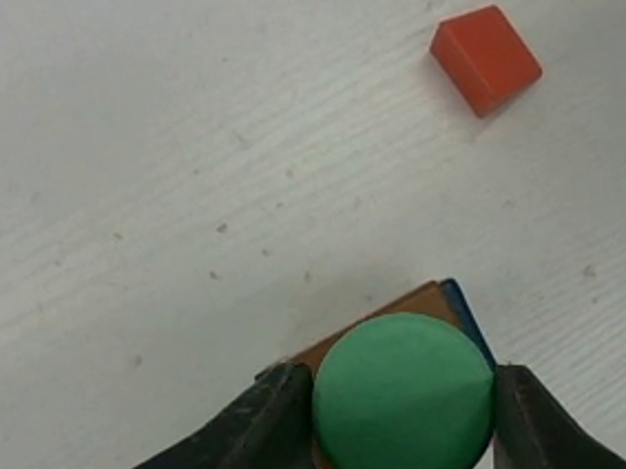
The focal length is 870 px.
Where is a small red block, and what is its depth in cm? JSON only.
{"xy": [478, 45], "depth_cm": 27.0}
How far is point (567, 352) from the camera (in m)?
0.29
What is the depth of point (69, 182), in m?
0.27
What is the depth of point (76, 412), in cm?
26.9
